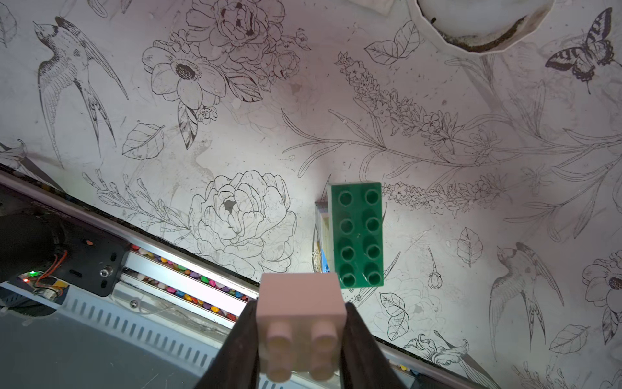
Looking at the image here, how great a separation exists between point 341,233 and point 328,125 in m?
0.160

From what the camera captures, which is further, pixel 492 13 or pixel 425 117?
pixel 425 117

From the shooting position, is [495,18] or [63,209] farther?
[63,209]

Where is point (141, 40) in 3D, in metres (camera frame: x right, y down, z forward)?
(-0.181, -0.161, 0.247)

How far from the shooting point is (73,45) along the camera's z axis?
24.7 cm

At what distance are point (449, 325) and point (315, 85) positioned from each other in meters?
0.343

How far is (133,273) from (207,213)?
124mm

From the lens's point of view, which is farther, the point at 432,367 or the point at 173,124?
the point at 432,367

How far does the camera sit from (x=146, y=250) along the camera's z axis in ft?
0.897

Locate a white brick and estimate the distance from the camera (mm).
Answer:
(301, 334), 77 mm

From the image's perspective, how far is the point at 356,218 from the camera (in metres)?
0.135

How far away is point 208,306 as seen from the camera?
28.5 centimetres

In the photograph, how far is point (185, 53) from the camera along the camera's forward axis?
0.819 feet

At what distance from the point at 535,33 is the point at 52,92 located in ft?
1.858

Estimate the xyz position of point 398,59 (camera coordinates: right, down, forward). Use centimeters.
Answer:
(11.4, -14.4, 25.5)

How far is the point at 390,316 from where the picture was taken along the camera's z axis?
0.291 metres

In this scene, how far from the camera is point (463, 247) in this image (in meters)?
0.282

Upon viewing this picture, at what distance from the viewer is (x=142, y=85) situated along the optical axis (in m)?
0.253
